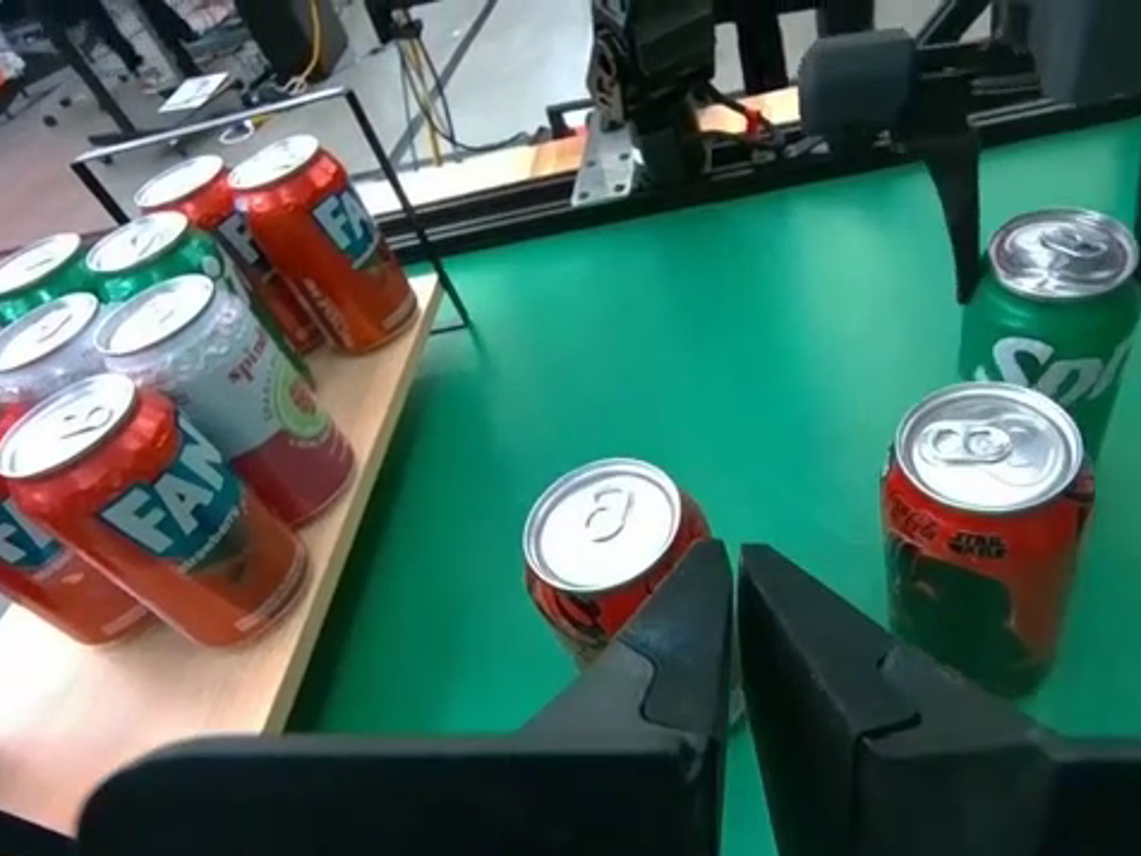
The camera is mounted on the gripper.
Question: How wide does the hand have to open to take the red can @ (315, 236)? [cm] Format: JSON
Answer: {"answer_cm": 5.9}

Question: Say how far the green can @ (1055, 308) is from the red can @ (315, 236). [cm] Format: JSON
Answer: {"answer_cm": 38.1}

Question: As seen in the photo, which lies farther from the camera: the red can @ (315, 236) or the green can @ (1055, 308)? Format: JSON
Answer: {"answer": "red can"}

